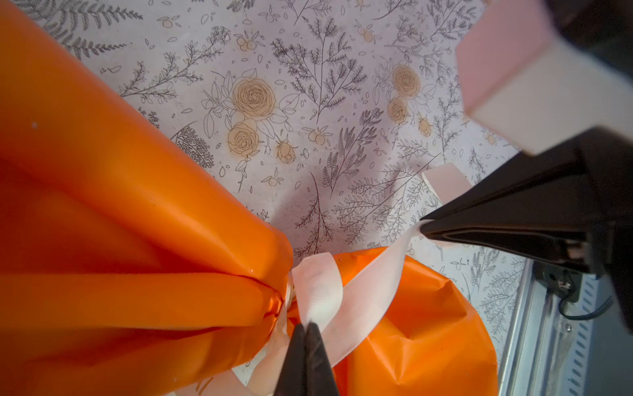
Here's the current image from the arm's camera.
Operator: For the log: distance between the spot at pixel (351,129) and the spot at pixel (517,345), in cm? Digits only.
Robot: 30.4
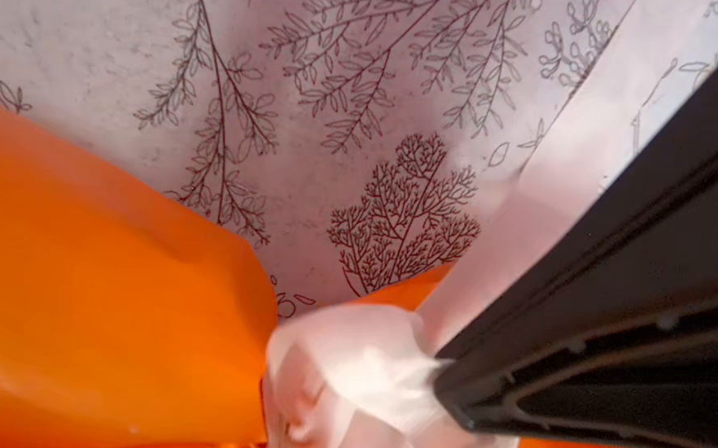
Operator: For the log: distance between the spot at pixel (468,377) and the spot at pixel (268,14), in cm? Digits only.
Robot: 10.8
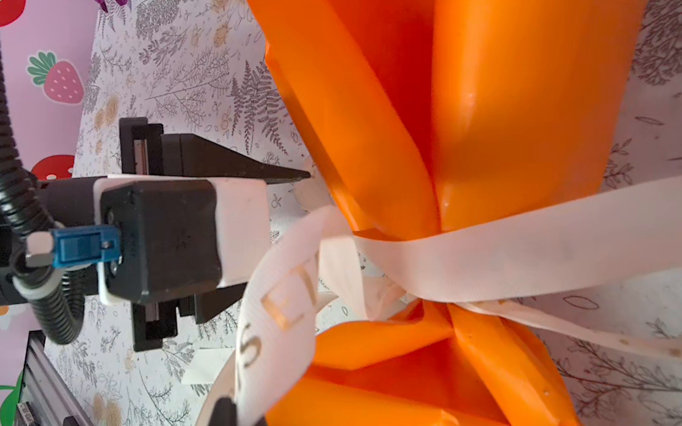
Operator: For the log: distance between the spot at pixel (491,387) and the spot at pixel (304,352), in cm? Digits only.
Robot: 9.6
